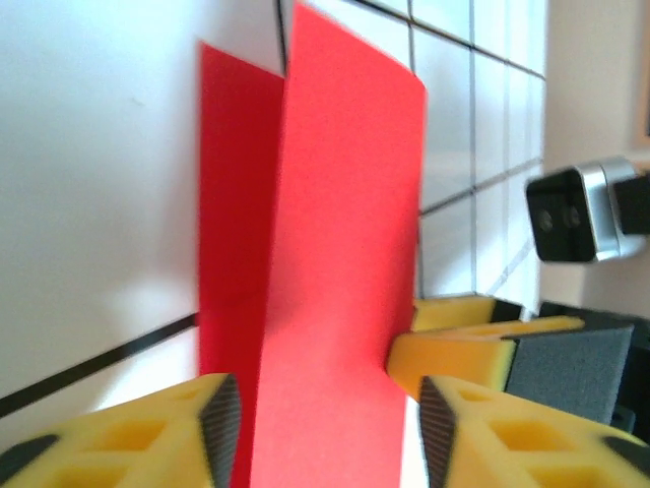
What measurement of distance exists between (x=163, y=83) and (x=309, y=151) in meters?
0.040

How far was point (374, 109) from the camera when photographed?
4.87 inches

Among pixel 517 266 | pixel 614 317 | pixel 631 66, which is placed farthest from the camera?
pixel 631 66

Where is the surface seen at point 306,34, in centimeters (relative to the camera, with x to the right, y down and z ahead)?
(-0.4, -5.5, 10.4)

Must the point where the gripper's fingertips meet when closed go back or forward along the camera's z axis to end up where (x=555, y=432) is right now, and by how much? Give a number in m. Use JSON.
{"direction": "back", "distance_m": 0.028}

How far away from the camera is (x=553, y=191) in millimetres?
181

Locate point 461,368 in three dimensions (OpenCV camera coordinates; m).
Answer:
(0.042, 0.037, 0.123)

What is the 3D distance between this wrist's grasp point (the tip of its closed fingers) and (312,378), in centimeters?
2.0

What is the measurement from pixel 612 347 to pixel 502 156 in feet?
0.926

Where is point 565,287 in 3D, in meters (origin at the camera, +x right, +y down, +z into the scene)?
(0.368, 0.062, 0.605)

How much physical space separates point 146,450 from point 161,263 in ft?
0.171

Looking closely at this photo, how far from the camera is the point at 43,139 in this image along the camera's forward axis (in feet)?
0.262

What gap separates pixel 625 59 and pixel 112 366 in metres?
0.655

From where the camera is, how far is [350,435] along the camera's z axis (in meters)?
0.130

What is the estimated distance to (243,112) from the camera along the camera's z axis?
0.120 m

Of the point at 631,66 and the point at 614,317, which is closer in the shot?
the point at 614,317

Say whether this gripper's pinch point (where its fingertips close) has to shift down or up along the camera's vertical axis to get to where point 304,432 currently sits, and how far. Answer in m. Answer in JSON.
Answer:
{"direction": "down", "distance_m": 0.019}

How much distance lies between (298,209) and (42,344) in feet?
0.209

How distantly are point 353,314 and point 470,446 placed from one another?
0.208ft

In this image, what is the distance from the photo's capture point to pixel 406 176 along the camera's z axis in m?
0.140

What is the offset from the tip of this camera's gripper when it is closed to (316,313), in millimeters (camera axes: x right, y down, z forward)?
(-3, -16, 18)

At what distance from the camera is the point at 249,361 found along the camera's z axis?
0.130 meters

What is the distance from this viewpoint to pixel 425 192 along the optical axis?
0.231 m

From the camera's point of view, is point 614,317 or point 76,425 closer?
point 76,425

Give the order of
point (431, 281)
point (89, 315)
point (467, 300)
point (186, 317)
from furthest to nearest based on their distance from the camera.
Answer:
point (431, 281), point (467, 300), point (186, 317), point (89, 315)

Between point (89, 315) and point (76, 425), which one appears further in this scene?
point (89, 315)

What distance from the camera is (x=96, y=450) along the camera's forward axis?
6.1cm
